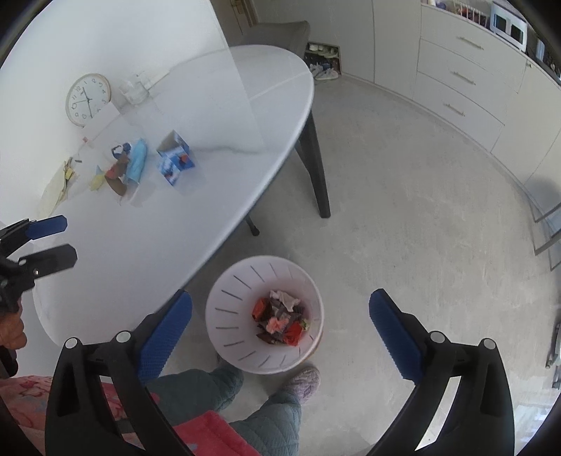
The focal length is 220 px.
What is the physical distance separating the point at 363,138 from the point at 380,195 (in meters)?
0.48

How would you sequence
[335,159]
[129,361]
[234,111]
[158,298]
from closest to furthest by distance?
[129,361] → [158,298] → [234,111] → [335,159]

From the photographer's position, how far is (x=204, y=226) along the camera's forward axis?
0.26 m

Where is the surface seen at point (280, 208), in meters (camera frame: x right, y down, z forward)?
(0.010, -0.121, 1.152)

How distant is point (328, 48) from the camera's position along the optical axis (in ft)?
5.21

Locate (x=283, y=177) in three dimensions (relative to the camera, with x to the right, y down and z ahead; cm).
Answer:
(2.7, -31.1, 124.2)

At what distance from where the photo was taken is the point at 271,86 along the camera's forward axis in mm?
392

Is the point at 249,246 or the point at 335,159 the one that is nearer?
the point at 249,246

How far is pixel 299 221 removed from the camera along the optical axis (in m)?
1.09

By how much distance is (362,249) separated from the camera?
0.96 m

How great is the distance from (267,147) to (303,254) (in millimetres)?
764

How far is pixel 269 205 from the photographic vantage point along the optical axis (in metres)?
1.17

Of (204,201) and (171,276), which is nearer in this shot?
(171,276)

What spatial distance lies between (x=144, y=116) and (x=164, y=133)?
24.0 cm

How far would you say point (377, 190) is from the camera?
107.6 centimetres

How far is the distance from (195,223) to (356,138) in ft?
4.39

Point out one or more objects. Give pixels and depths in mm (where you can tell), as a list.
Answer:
- white table [196, 218]: 268 mm
- grey chair [280, 33]
- white slotted waste bin [231, 309]: 516 mm
- blue-and-white carton [175, 158]: 288 mm
- light blue wrapper [137, 162]: 342 mm
- wall clock [87, 99]

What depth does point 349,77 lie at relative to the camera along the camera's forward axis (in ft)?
5.54
